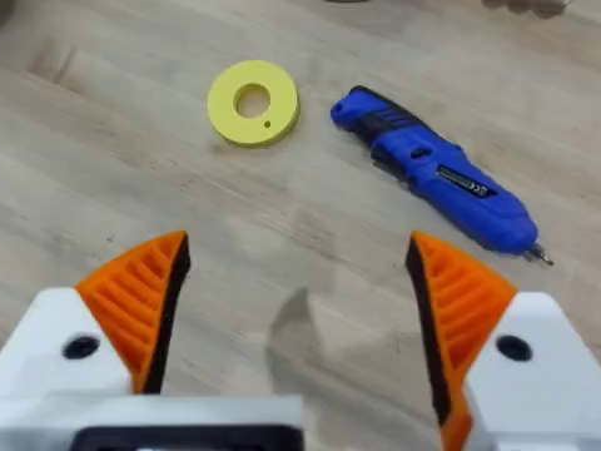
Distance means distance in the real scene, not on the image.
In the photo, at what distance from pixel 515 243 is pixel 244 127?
0.845 feet

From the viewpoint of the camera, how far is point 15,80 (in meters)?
0.49

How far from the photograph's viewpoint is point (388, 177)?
428 millimetres

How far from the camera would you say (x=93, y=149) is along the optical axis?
1.510 feet

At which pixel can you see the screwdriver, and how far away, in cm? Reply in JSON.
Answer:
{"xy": [437, 169], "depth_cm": 38.3}

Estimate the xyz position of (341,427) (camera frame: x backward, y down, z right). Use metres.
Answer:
(-0.386, 0.169, 0.034)

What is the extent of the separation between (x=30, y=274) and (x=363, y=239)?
0.32 m

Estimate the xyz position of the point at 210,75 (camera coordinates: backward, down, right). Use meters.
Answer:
(-0.467, -0.154, -0.092)

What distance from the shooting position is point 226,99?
1.452ft

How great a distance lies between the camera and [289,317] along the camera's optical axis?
408mm

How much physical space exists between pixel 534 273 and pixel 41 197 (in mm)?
469

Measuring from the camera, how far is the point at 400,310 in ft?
1.32

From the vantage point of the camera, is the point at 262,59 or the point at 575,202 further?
the point at 262,59

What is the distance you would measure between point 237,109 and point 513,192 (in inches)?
10.62

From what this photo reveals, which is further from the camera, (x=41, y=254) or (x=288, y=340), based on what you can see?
(x=41, y=254)

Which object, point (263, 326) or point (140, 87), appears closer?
point (263, 326)

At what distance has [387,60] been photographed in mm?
453

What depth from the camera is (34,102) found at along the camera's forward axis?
47.8 centimetres
